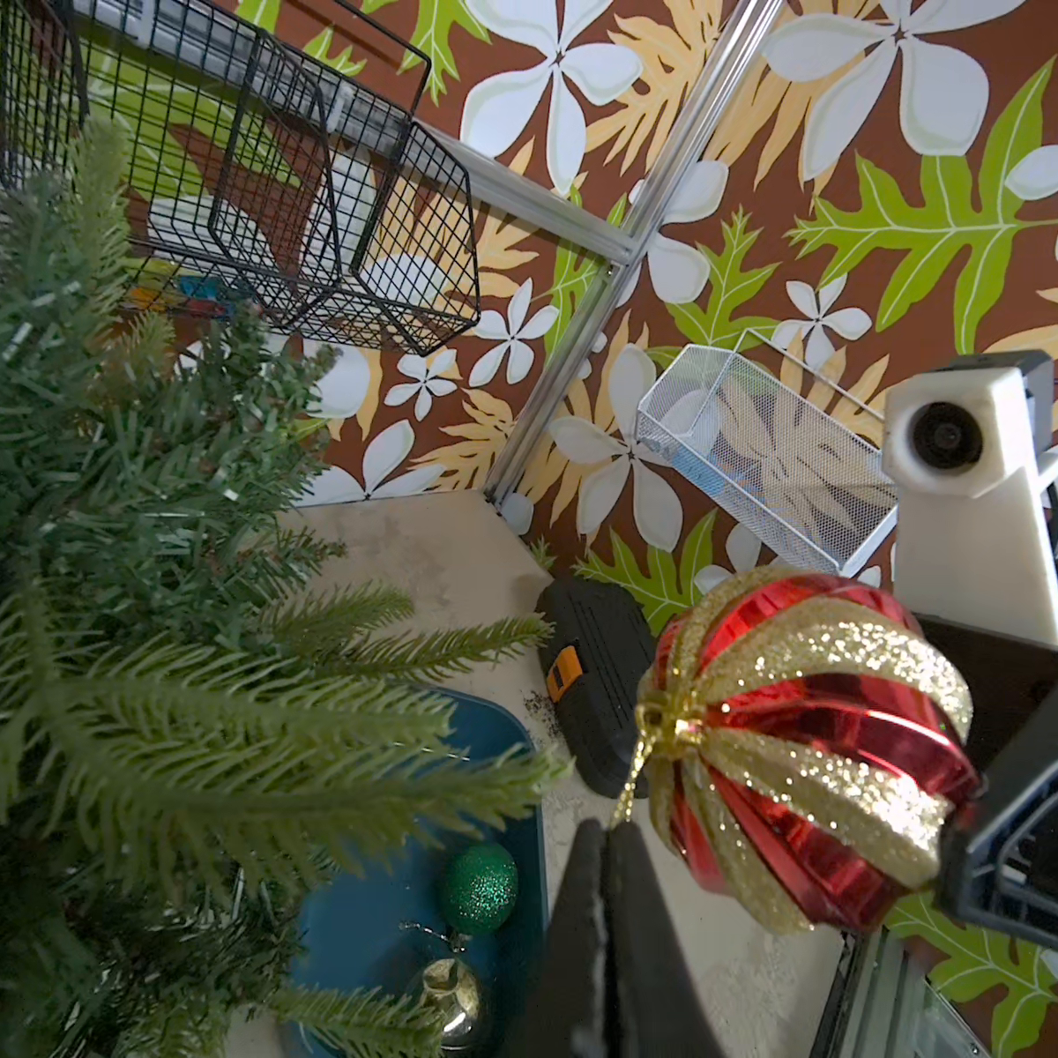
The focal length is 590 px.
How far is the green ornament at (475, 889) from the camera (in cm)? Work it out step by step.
Real size ≈ 5.9 cm
Opposite edges: (437, 897), (517, 882)
Size in the image = √((517 - 437)² + (897 - 882)²) = 81 px
Distance = focal length × real size / size in the image = 590 × 5.9 / 81 = 43.0 cm
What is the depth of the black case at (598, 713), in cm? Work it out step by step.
Real size ≈ 23.9 cm
Opposite edges: (594, 582), (602, 794)
Size in the image = √((602 - 594)² + (794 - 582)²) = 212 px
Distance = focal length × real size / size in the image = 590 × 23.9 / 212 = 66.5 cm
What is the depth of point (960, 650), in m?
0.179
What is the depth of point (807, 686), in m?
0.114
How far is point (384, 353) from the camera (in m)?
0.631
